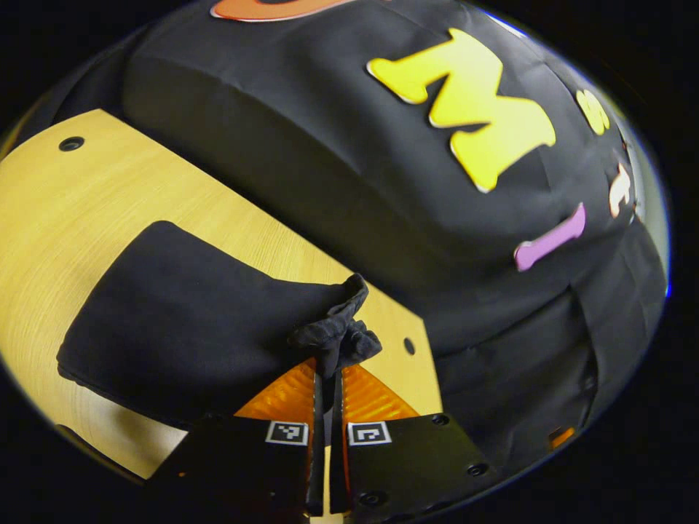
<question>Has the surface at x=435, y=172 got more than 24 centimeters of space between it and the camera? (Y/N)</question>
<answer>Y</answer>
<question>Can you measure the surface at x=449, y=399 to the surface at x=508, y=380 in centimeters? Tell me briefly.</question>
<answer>About 25.7 centimeters.</answer>
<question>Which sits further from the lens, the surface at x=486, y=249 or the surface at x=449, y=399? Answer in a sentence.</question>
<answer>That's the surface at x=449, y=399.</answer>
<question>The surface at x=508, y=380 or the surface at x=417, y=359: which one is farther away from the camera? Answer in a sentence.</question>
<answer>The surface at x=508, y=380 lies farther out.</answer>
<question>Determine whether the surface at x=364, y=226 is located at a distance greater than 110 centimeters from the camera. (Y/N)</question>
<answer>N</answer>
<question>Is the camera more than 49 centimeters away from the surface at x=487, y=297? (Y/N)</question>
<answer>Y</answer>
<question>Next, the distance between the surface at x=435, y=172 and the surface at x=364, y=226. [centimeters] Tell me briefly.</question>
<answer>Roughly 18.1 centimeters in a straight line.</answer>
